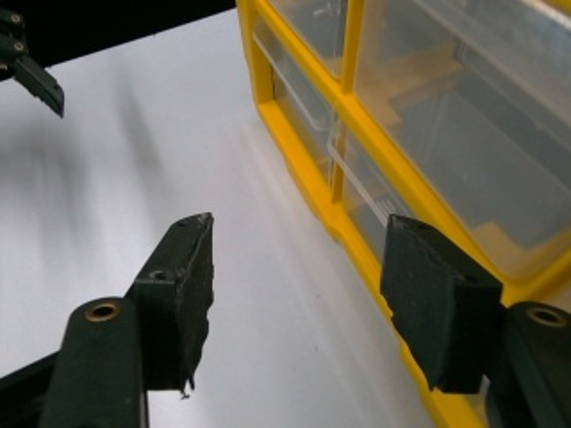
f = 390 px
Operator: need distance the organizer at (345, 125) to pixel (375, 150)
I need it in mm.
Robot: approx. 31 mm
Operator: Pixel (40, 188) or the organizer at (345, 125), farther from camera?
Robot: pixel (40, 188)
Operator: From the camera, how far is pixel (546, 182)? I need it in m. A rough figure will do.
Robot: approx. 0.11 m
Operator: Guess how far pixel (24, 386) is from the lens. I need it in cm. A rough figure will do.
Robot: approx. 6 cm
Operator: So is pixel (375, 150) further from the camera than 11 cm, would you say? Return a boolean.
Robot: true
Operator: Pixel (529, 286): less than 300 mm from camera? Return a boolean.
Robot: true
